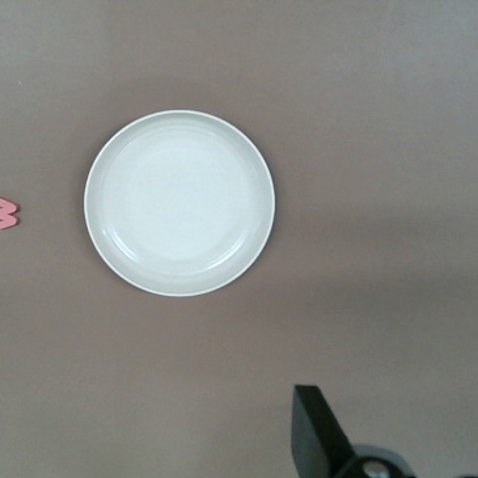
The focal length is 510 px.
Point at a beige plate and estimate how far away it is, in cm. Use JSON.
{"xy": [180, 202], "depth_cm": 55.0}
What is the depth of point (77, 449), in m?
0.62
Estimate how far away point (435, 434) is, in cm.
61.3
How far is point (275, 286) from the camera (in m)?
0.57
